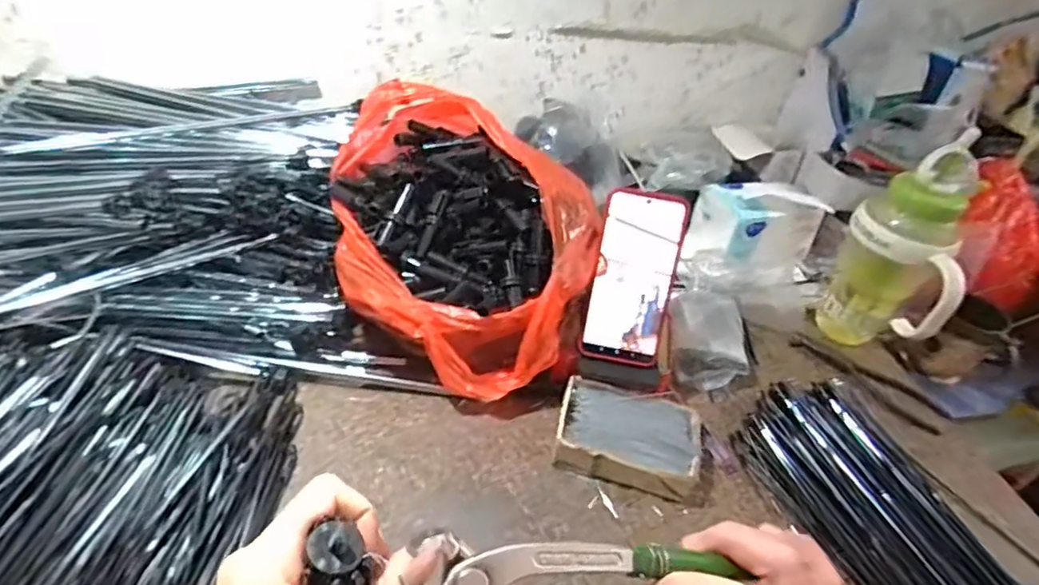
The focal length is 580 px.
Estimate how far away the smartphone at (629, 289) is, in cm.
55.7
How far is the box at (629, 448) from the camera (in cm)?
54.9
